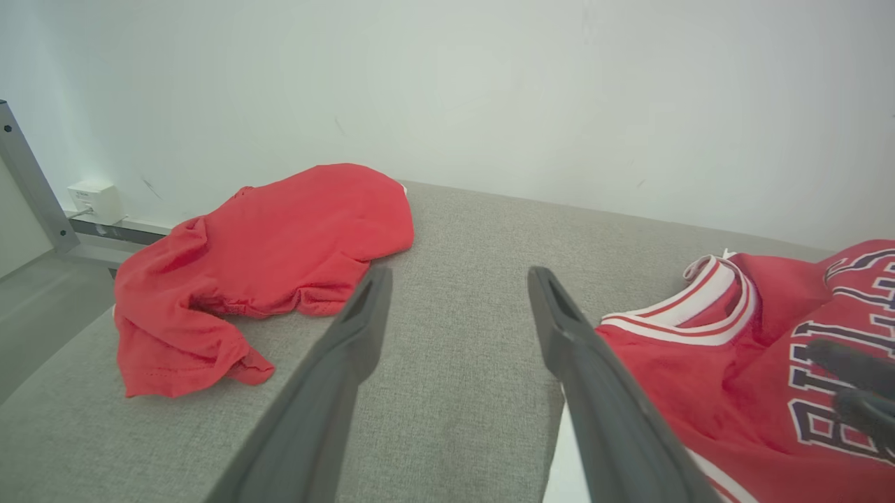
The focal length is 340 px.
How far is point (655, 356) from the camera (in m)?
0.219
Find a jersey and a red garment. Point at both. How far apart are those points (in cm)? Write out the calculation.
Jersey: at (710, 346), depth ≈ 23.1 cm
Red garment: at (262, 259), depth ≈ 27.8 cm
Difference in the image plane ≈ 34.5 cm
Depth difference = 27.8 − 23.1 = 4.7 cm
Distance = √(difference in the image plane² + depth difference²) = √(34.5² + 4.7²) = 34.8 cm
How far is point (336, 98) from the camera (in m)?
0.598
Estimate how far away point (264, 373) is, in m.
0.205
